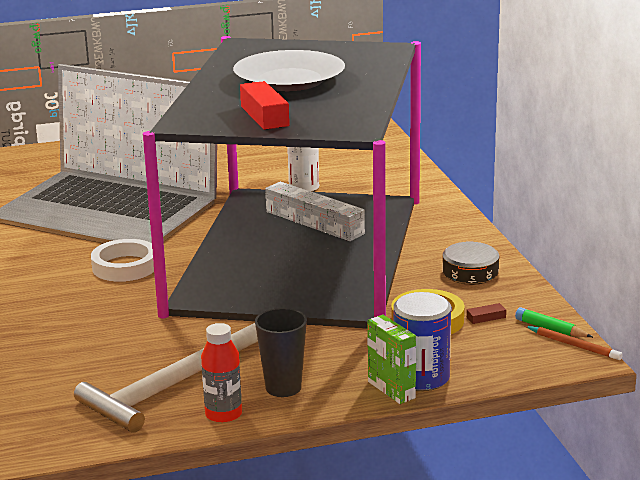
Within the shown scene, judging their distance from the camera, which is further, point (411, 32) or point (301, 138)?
point (411, 32)

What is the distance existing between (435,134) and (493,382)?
105.02 inches

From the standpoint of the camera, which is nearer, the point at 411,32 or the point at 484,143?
the point at 484,143

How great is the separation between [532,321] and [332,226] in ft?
1.32

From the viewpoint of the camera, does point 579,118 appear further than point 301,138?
Yes

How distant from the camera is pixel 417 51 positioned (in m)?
2.18

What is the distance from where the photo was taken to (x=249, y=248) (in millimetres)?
2128

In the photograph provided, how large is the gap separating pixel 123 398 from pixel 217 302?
0.959 feet

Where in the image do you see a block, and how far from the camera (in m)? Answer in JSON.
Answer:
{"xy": [486, 313], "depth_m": 1.913}

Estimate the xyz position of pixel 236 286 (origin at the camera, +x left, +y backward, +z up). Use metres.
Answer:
(0.124, -2.010, -0.069)

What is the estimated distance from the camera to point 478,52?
516.4 centimetres

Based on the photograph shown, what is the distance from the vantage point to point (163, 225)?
221.4 cm

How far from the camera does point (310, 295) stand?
197.8 cm

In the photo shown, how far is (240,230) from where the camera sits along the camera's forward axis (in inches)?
86.23

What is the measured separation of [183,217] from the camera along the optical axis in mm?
2241

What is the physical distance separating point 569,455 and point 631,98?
31.84 inches

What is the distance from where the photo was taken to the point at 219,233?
85.89 inches

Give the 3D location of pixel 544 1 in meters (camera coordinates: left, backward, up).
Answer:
(-0.423, -2.553, 0.449)
